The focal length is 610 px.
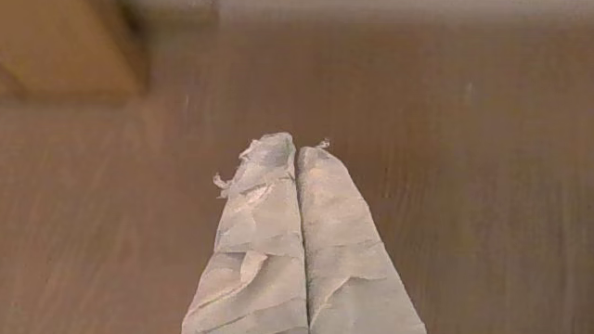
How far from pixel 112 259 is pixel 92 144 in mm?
149

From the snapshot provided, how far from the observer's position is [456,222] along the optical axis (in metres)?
0.708

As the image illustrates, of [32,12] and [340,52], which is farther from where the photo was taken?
[340,52]

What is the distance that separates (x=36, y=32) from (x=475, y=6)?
1.690 ft

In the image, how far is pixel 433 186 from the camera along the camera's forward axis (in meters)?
0.719

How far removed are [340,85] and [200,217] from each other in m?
0.235

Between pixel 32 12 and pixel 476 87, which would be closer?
pixel 32 12

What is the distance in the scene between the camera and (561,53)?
0.766 m

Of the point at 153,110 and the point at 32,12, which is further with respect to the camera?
the point at 153,110

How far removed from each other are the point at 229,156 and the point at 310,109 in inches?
4.51

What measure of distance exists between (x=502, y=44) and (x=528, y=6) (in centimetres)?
5.4

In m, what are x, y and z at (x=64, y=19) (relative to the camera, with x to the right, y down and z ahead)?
(-0.220, -0.139, 0.549)

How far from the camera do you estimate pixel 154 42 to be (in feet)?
2.529

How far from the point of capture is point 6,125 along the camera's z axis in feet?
2.421

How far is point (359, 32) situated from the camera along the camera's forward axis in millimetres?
775

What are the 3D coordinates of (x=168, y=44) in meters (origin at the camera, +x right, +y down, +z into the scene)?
(-0.168, -0.158, 0.770)

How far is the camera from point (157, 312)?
0.675m

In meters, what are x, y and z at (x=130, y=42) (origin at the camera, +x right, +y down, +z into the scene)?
(-0.188, -0.140, 0.664)

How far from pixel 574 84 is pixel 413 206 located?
0.805ft

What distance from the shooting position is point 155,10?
0.732 meters

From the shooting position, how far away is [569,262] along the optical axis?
2.283 ft
